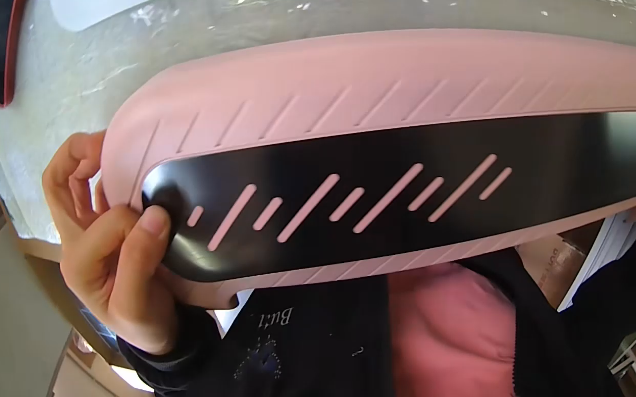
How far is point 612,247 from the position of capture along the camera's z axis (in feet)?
1.085

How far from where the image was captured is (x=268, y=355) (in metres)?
0.207

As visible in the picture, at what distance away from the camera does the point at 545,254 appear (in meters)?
0.885

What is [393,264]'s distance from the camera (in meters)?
0.185

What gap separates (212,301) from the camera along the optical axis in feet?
0.647

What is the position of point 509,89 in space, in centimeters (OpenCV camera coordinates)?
(8.4, -4.8, 11.4)

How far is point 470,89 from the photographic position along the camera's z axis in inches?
4.53

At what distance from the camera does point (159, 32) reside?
0.470ft

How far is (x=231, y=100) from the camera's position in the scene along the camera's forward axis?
0.117 m

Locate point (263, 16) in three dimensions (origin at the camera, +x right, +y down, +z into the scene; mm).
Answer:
(-31, -93, 143)

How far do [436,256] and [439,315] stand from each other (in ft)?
0.219

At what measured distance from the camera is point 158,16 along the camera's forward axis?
13.7 centimetres

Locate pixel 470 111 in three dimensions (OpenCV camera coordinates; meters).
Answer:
(0.066, -0.038, 0.121)
